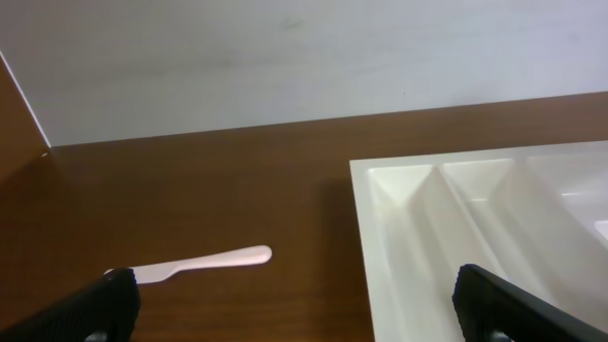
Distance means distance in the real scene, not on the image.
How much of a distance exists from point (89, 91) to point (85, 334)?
63.3cm

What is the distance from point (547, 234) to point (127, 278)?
331 mm

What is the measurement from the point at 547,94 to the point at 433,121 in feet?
0.724

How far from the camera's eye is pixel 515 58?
1.808 ft

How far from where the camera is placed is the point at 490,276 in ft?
0.274

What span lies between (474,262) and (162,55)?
0.537 m

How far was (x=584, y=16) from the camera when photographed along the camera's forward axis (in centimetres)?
51.9

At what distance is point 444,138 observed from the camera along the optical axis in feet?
1.620

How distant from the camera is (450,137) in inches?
19.48

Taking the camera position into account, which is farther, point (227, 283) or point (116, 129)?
point (116, 129)

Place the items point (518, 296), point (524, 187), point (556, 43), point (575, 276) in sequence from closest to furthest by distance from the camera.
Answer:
1. point (518, 296)
2. point (575, 276)
3. point (524, 187)
4. point (556, 43)

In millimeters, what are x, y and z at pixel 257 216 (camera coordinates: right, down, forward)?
(-54, 53, 388)

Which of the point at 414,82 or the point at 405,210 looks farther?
the point at 414,82

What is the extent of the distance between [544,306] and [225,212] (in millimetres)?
361

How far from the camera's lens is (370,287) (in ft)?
0.741

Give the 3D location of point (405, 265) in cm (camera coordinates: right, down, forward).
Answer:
(9.2, 8.6, 30.6)

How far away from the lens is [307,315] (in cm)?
27.1

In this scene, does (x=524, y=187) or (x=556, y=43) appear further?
(x=556, y=43)

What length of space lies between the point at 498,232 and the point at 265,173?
28.6 cm

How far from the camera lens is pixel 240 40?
53.8 centimetres

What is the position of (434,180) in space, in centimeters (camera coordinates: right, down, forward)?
(13.6, 1.0, 35.0)

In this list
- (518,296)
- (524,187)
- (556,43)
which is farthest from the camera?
(556,43)

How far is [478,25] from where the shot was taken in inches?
20.71
